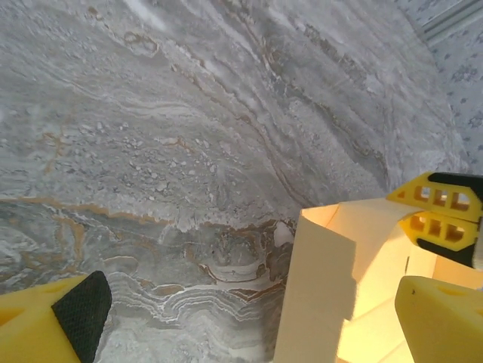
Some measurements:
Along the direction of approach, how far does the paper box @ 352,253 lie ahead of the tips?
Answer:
Close to 3.4 centimeters.
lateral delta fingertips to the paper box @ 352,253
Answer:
Best guess: 4.5 centimeters right.
